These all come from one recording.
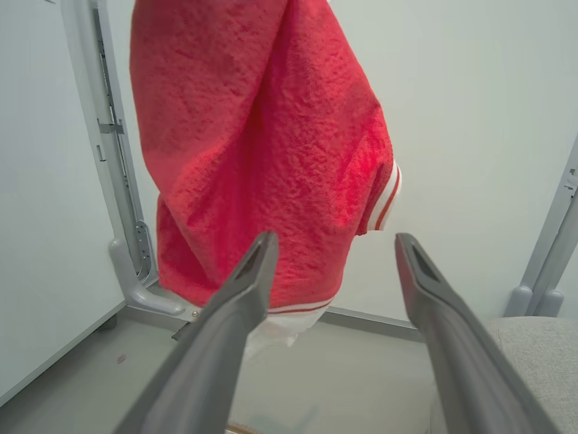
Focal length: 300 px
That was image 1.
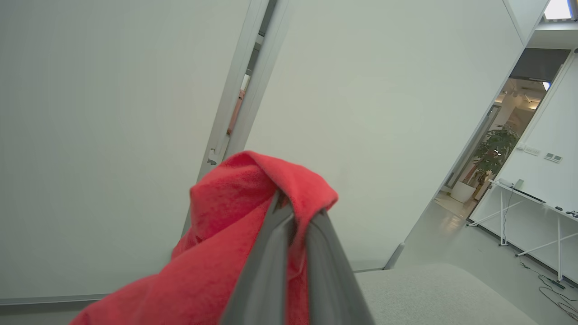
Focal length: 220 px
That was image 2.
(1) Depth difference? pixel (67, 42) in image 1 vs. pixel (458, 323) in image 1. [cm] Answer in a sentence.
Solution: Pixel (67, 42) in image 1 is more remote from the camera than pixel (458, 323) in image 1 by 50 centimeters.
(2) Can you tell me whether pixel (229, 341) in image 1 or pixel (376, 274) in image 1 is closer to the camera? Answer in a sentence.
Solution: Between pixel (229, 341) in image 1 and pixel (376, 274) in image 1, the lens is nearest to pixel (229, 341) in image 1.
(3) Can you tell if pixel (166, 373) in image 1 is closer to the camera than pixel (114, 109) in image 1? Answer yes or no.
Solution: Yes
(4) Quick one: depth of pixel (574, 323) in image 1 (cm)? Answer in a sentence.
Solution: From where the picture was taken, pixel (574, 323) in image 1 is about 35 centimeters away.
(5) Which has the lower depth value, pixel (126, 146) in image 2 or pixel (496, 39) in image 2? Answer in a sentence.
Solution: Of the two, pixel (126, 146) in image 2 and pixel (496, 39) in image 2, the one nearest the camera is pixel (126, 146) in image 2.
